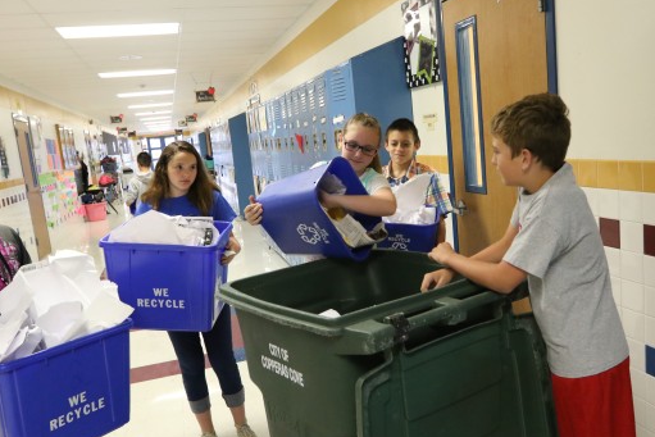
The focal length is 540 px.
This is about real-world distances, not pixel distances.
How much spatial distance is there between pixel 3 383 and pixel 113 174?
762 inches

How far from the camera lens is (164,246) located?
2094mm

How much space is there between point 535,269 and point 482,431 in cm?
43

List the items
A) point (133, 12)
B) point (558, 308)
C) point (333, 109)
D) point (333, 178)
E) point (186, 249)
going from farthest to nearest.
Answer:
point (133, 12) > point (333, 109) > point (186, 249) > point (333, 178) > point (558, 308)

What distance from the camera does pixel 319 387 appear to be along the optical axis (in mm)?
1281

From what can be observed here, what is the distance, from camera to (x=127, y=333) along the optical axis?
5.56 feet

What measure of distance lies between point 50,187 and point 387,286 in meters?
10.2

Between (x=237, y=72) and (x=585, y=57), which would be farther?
(x=237, y=72)

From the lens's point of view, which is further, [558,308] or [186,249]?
[186,249]

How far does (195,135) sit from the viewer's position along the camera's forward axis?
26368 mm

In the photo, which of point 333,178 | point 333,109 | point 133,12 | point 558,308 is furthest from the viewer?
point 133,12

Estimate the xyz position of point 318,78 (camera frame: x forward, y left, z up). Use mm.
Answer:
(4478, 71, 1144)

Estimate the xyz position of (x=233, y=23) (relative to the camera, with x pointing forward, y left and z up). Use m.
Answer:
(6.25, 1.06, 2.21)

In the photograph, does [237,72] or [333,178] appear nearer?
[333,178]

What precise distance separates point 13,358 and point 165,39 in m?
5.90

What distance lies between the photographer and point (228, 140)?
11.8 m

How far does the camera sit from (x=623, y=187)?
1888mm

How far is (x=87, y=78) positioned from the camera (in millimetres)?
9557

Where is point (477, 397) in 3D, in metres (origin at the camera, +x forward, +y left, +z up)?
(1.33, -0.37, -0.45)

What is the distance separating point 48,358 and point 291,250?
0.82 m

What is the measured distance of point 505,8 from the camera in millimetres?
2456

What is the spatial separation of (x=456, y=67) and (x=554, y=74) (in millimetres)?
836

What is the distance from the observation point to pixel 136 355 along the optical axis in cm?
416
